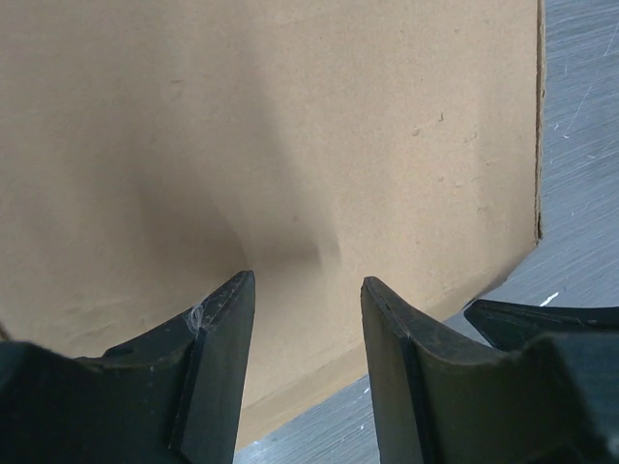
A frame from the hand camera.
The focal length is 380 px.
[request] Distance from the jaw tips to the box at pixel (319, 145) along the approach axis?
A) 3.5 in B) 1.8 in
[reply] B
